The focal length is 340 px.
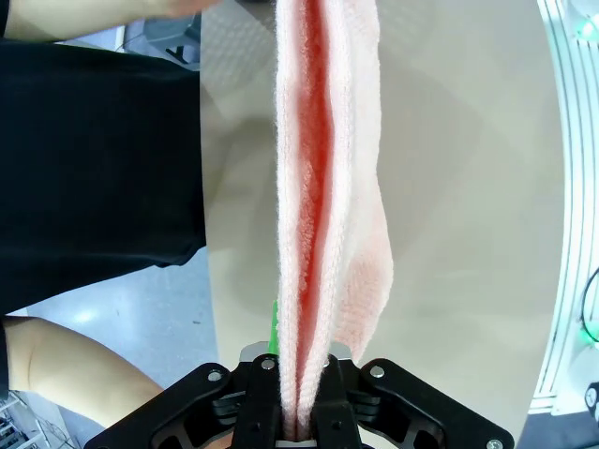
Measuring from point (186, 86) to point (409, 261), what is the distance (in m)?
0.478

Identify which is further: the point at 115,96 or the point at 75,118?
the point at 115,96

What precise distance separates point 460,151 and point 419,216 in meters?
0.114

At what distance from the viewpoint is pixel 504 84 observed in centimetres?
41.4

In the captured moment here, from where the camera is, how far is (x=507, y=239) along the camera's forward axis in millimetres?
441

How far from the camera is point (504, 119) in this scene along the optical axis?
16.60 inches

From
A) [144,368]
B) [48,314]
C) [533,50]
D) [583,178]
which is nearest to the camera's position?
[533,50]

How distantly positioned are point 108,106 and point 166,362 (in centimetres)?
181.4

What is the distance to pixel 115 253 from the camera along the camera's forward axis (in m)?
0.448

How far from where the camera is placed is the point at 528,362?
0.445 meters

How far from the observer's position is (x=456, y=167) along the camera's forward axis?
0.454m

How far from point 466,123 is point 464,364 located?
0.379 m

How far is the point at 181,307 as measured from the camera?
172.1 centimetres

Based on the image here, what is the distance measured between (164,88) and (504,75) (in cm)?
53.4

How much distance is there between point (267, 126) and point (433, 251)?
32.5cm

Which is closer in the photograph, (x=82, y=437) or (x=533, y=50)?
(x=533, y=50)

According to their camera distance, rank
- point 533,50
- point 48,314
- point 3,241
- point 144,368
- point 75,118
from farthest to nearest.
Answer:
point 48,314 → point 144,368 → point 533,50 → point 75,118 → point 3,241

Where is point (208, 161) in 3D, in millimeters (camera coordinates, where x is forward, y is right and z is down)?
(571, -158, -110)

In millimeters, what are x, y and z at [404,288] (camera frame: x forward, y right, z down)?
(497, 161, 97)

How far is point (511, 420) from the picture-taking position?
0.459m

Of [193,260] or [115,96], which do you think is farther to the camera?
[193,260]

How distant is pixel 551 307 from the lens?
426 millimetres

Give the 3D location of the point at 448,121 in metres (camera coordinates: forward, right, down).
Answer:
(0.449, 0.217, -0.151)
